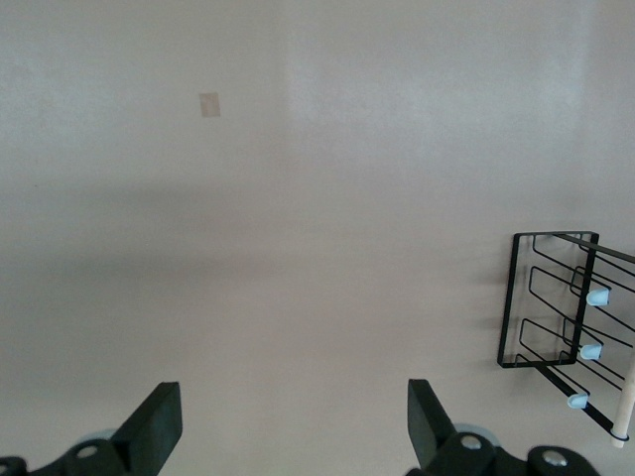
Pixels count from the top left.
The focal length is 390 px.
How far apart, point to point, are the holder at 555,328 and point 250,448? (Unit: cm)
About 53.8 centimetres apart.
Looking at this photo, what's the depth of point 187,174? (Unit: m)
Approximately 0.516 metres.
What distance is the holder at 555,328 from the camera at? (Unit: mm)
Depth: 624 millimetres.
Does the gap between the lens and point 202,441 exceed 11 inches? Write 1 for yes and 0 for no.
1
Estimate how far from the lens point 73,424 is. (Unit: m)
About 0.592 metres.
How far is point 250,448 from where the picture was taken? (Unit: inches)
The camera is 24.8 inches from point 250,448.
